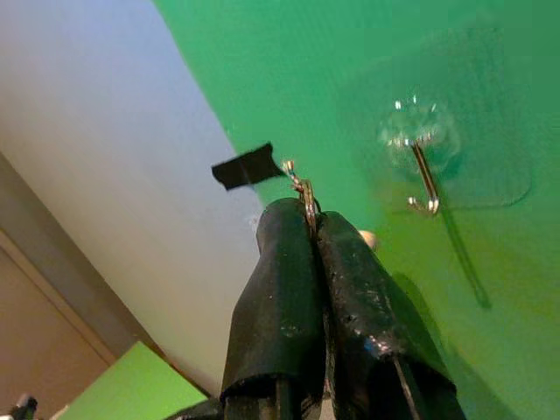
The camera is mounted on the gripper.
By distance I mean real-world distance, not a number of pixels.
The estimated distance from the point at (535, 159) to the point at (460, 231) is 4.1 cm.
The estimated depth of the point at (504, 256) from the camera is 13.7 cm.
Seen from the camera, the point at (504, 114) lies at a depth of 11.1 cm.
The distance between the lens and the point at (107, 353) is 97.3 cm.
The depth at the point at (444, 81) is 11.8 cm.
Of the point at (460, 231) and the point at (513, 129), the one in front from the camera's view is the point at (513, 129).
